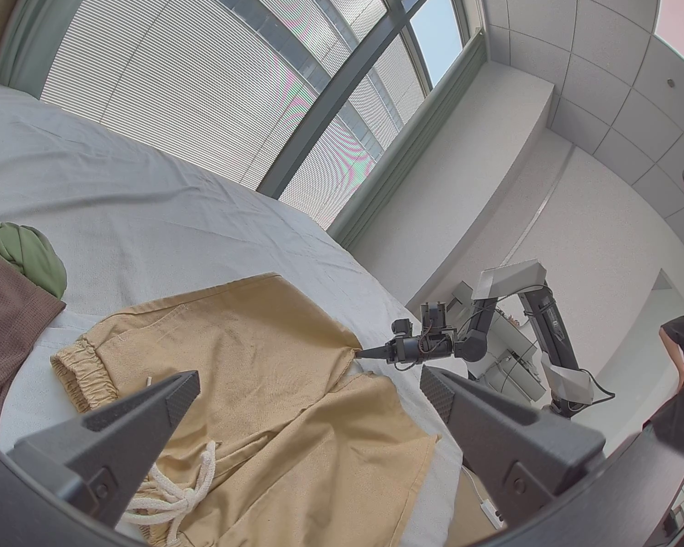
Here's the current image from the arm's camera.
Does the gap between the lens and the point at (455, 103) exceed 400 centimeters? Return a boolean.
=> False
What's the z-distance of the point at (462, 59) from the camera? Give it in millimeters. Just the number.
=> 1638
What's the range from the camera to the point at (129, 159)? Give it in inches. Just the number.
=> 19.3
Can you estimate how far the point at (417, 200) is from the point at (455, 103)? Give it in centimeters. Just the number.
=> 111.9
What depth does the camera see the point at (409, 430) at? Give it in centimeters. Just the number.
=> 40.9
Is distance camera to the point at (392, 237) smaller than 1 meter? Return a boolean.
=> False
